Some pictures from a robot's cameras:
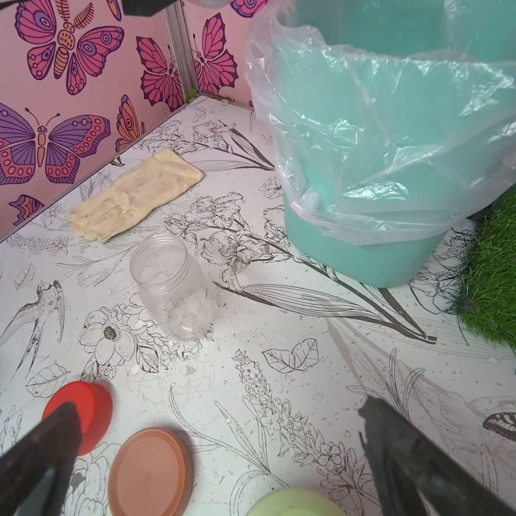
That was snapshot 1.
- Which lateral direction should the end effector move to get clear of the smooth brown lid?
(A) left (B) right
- B
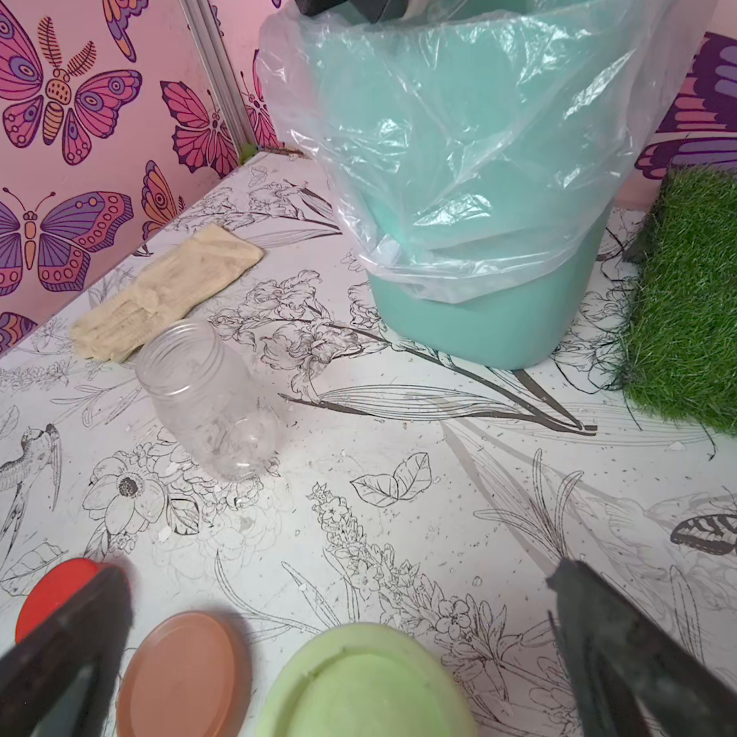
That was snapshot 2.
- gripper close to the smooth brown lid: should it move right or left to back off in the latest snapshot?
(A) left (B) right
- B
